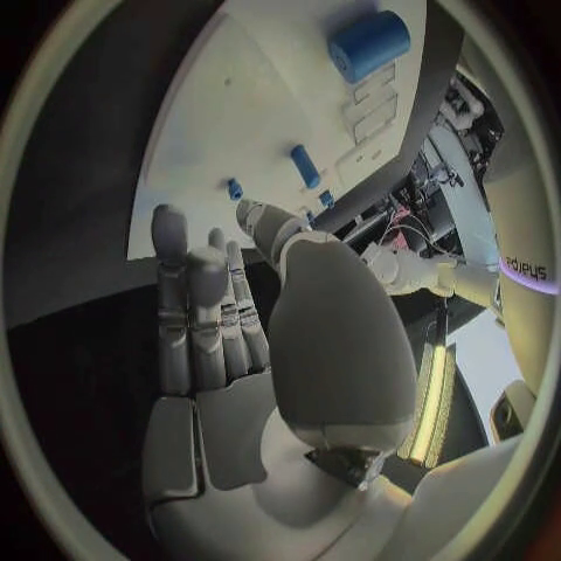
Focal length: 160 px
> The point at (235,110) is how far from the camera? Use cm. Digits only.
8.7
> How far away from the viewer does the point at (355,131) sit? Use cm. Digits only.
13.7
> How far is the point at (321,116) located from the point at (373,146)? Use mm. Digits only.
143
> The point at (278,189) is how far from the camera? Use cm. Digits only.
21.1
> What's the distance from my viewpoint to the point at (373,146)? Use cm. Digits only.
20.0
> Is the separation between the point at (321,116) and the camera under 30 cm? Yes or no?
yes
